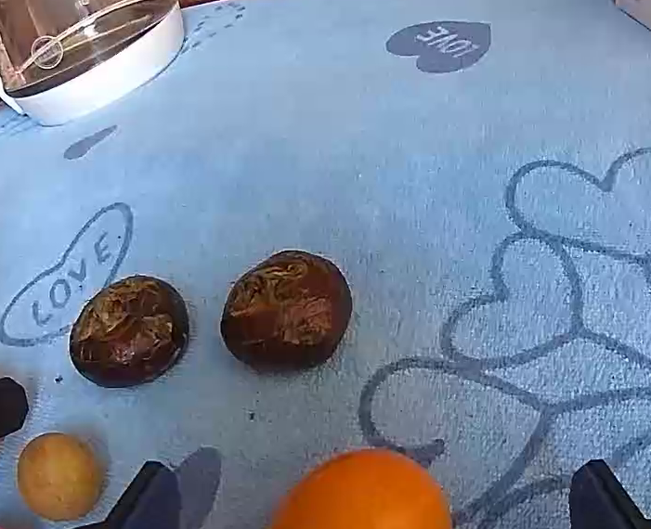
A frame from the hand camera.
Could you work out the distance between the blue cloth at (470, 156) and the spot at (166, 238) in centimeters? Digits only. 12.9
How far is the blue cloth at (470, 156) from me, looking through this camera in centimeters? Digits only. 22.2
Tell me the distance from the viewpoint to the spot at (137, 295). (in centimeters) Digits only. 18.4
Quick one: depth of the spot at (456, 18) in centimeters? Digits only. 33.7
